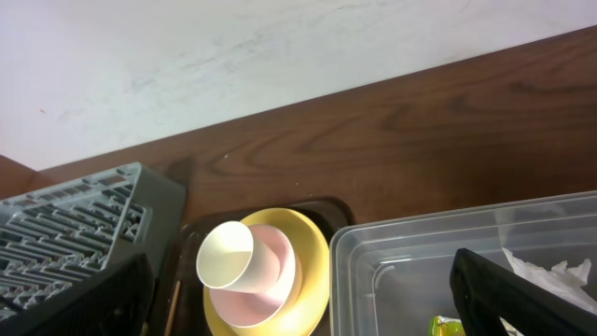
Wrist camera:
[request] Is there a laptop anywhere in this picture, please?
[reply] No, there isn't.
[request] Horizontal alignment with the spot seen at <284, 276> requires moving which way, left or right? Return JSON.
[reply] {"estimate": "left"}
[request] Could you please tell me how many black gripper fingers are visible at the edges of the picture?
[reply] There are two black gripper fingers visible.
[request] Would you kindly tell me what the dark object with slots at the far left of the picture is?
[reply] It is a dark grey plastic basket or crate with slotted sides.
[request] Check the distance from my fingertips to the cream cup seen at <229, 257>. I need it in cm. Return JSON.
[reply] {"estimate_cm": 26.7}
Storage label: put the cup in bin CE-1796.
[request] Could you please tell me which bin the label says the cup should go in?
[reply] The label says the cup should go in bin CE-1796.
